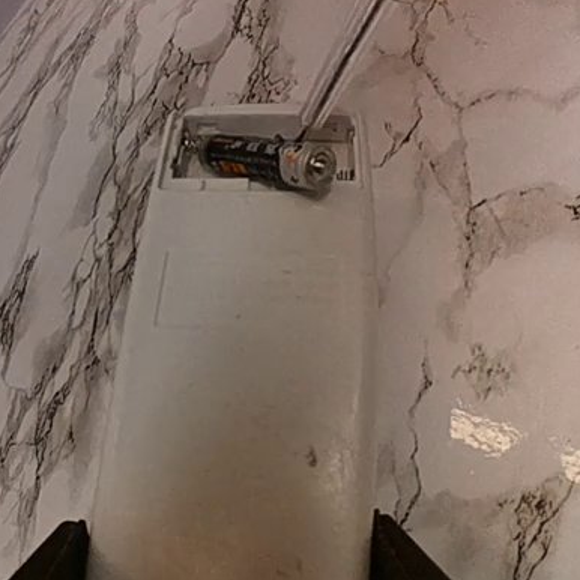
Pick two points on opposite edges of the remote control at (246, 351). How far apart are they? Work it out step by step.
Physical size ≈ 5.0 cm
Edges: (120, 347), (373, 355)
Size in the image = √((373 − 120)² + (355 − 347)²) = 253 px
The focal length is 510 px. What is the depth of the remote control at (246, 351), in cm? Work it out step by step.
Distance = focal length × physical size / size in the image = 510 × 5.0 / 253 = 10.1 cm
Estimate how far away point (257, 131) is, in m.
0.135
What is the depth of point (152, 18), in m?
0.306
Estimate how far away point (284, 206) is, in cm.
11.2
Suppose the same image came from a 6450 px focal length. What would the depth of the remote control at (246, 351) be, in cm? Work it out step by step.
Distance = focal length × physical size / size in the image = 6450 × 5.0 / 253 = 127.5 cm
